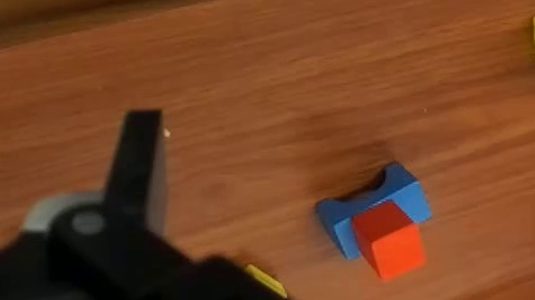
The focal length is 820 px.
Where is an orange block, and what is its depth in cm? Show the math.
Pixel: (388, 235)
Endpoints: (375, 207), (404, 272)
Size in pixels = √((404 − 375)² + (272 − 207)²) = 71 px
True size ≈ 4.1 cm
Distance from the camera = focal length × true size ÷ size in pixels = 820 × 4.1 ÷ 71 = 47.4 cm
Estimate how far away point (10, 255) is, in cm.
11.5
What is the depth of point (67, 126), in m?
0.46
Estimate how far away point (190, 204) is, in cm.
49.6
